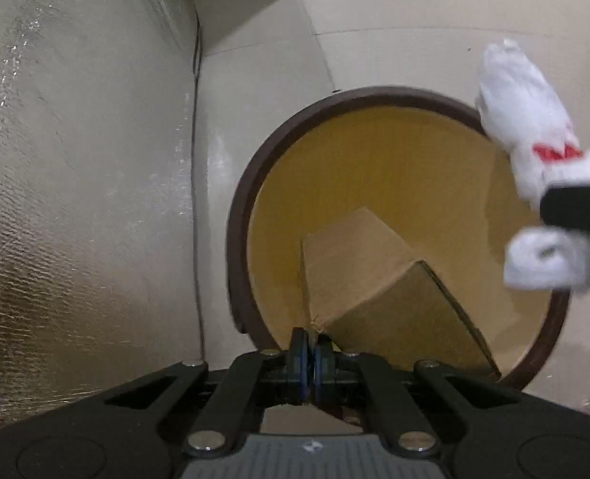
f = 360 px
Depth to the surface at x=134, y=76, please.
1: 33.9 cm
2: 7.3 cm
3: 15.7 cm
4: 73.4 cm
Answer:
1
For this image, is the surface at x=578, y=372 less than 20 cm away from the camera?
1: No
2: Yes
Answer:
1
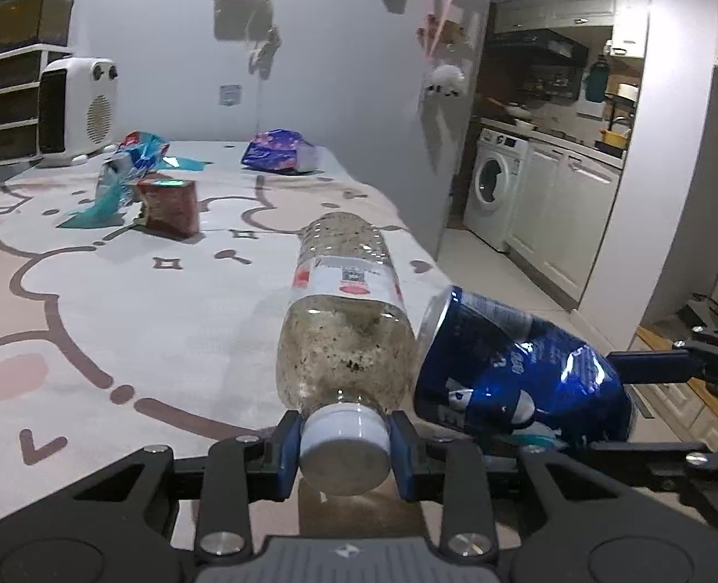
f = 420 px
Depth to the surface at x=516, y=39, please.
1: 170.1 cm
2: 399.3 cm
3: 260.6 cm
Answer:
3
For this image, is the surface at x=357, y=544 less than 13 cm away from the camera?
1: No
2: Yes
Answer:
2
